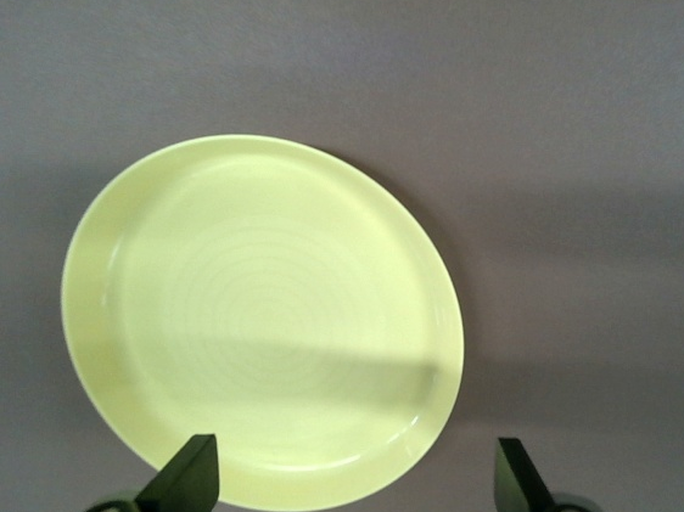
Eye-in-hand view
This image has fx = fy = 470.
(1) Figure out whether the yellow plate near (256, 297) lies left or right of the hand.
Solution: left
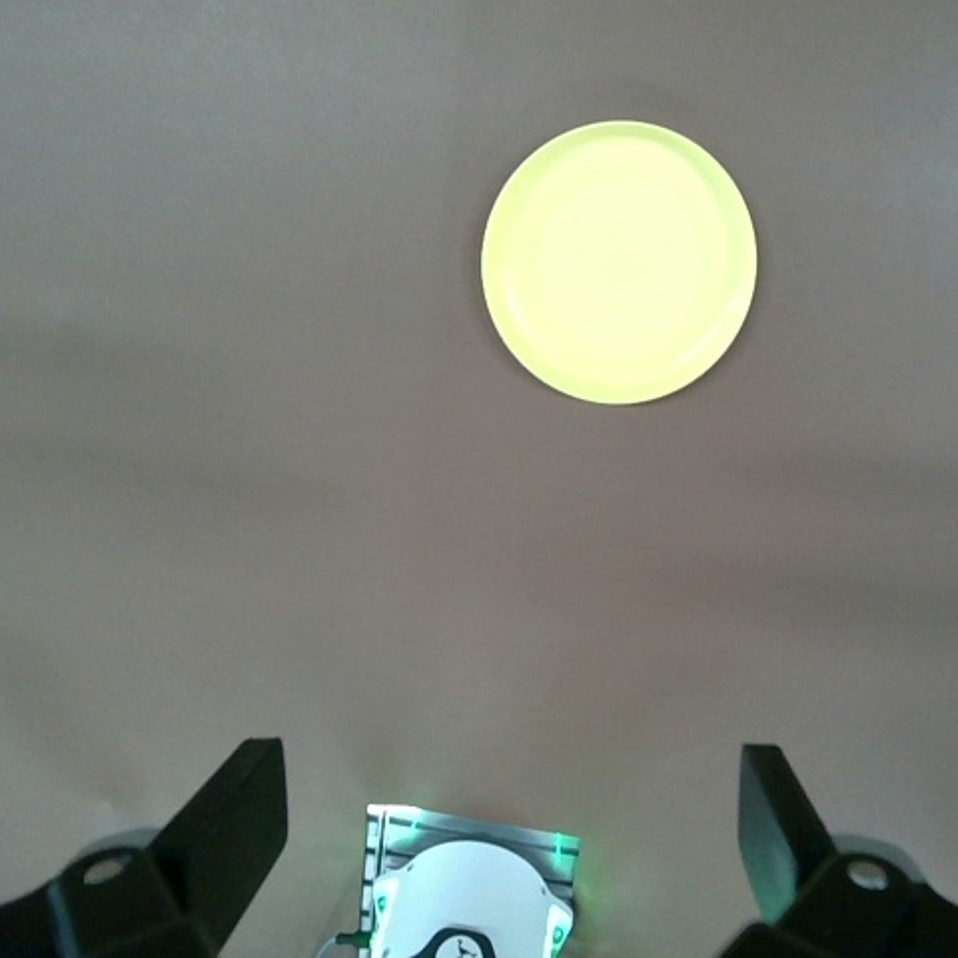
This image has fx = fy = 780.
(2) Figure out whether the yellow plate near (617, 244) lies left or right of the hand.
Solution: right
